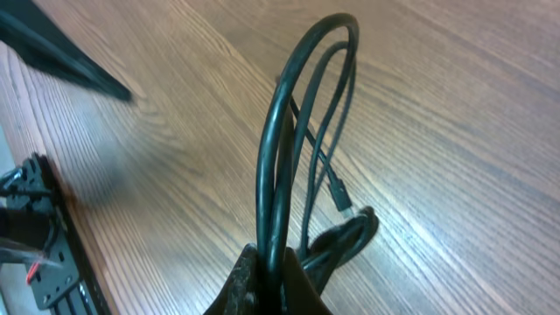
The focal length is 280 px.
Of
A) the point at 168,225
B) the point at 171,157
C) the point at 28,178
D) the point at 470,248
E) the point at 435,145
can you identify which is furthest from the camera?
the point at 28,178

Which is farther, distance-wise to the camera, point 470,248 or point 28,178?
point 28,178

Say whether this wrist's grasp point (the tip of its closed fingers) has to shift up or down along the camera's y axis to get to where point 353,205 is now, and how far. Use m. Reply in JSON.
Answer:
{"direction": "down", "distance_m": 0.023}

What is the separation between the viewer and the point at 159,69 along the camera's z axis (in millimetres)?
486

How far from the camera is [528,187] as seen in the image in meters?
0.293

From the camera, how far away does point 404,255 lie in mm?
303

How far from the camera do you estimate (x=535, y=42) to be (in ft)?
1.111

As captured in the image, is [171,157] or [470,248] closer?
[470,248]

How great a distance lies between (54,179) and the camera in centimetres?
46.5

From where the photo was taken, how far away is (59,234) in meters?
0.397

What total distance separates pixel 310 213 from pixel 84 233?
33.9cm

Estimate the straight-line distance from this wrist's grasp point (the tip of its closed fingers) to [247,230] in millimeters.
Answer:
271

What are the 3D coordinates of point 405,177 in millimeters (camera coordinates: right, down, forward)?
(148, 25, 328)

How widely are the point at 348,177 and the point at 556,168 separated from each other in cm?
21.0

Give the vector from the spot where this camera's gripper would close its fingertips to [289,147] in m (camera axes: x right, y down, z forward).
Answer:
(0.004, -0.038, 0.003)

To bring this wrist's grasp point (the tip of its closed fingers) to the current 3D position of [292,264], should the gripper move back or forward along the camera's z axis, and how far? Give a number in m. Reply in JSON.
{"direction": "back", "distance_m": 0.017}

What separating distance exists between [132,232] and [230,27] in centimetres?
35.5

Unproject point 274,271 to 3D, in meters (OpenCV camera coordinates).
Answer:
(-0.001, 0.031, 0.075)

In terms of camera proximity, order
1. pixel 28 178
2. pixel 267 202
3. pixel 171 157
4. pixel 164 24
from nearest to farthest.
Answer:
pixel 267 202
pixel 171 157
pixel 28 178
pixel 164 24

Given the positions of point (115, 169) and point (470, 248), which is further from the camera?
point (115, 169)

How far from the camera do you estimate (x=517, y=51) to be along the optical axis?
1.119ft

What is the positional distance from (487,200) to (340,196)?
0.503 feet

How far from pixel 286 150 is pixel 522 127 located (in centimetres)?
34.7

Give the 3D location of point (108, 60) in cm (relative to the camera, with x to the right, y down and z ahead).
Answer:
(-31.9, -17.9, 52.9)

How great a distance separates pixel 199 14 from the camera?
0.504 m

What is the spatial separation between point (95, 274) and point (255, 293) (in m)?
0.431

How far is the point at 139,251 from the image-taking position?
386 millimetres
